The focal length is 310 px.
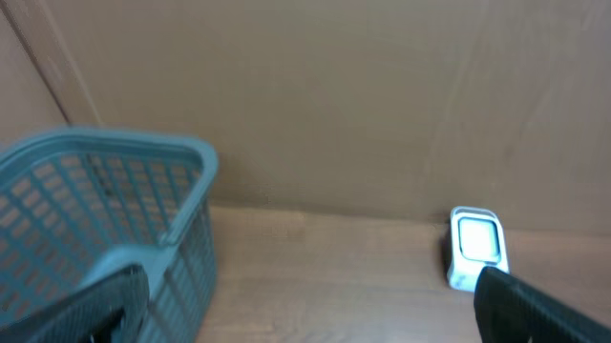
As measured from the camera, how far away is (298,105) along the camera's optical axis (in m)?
0.542

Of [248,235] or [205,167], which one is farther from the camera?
[248,235]

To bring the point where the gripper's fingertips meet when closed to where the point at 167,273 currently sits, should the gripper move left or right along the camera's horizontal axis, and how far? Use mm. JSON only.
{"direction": "left", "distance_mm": 148}

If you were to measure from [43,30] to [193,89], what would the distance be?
26.0 centimetres

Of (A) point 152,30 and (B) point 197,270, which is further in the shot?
(A) point 152,30

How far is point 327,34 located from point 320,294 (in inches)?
17.18

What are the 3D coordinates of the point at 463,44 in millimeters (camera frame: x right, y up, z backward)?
(227, 188, -447)

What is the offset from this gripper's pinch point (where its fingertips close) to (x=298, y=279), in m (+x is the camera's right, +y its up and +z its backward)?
(-0.016, -0.166, -0.483)

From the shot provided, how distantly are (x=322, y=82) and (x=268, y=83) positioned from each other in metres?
0.090

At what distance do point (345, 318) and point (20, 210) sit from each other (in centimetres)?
51.6

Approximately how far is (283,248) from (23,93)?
1.823 ft

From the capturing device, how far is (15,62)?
0.535 metres

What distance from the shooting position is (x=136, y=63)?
531mm

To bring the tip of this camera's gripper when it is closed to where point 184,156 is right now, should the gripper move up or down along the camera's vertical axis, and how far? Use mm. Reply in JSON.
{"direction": "up", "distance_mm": 57}

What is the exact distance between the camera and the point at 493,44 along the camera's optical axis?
17.44 inches

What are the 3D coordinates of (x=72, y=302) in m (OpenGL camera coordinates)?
(-0.052, -0.029, -0.067)

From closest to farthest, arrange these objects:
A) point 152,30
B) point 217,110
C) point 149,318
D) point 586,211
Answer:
point 149,318, point 152,30, point 217,110, point 586,211

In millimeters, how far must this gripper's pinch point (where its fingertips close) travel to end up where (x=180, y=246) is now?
302

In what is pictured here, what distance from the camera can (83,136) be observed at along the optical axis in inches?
17.86

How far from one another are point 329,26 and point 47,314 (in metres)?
0.468

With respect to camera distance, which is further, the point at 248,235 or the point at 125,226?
the point at 248,235

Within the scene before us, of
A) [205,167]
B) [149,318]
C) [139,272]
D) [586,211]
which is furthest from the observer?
[586,211]

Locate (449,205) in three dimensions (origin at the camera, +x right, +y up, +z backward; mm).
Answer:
(299, -68, -652)

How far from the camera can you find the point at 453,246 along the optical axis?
1.813 feet

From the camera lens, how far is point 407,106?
52.0 cm

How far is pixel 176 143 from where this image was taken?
436 mm

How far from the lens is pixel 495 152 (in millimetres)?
559
